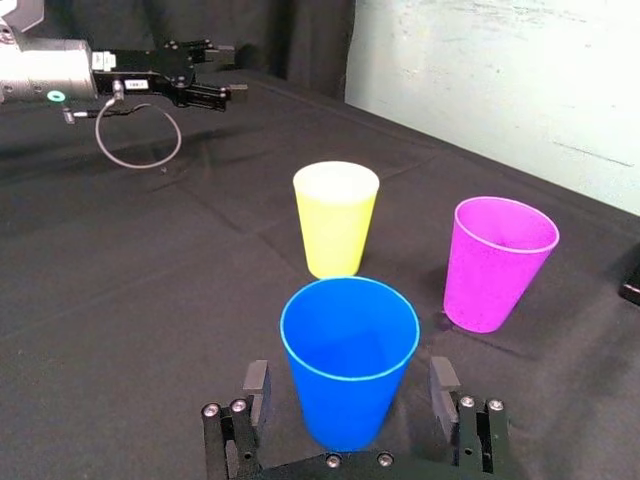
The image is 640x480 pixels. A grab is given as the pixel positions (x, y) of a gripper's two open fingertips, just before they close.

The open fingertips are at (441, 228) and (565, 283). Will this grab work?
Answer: Yes

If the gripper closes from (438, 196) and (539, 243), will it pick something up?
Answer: No

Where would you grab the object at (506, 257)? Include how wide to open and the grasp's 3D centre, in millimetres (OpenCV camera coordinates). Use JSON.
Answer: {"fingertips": [[433, 238], [561, 278]], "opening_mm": 85, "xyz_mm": [116, 8, 269]}

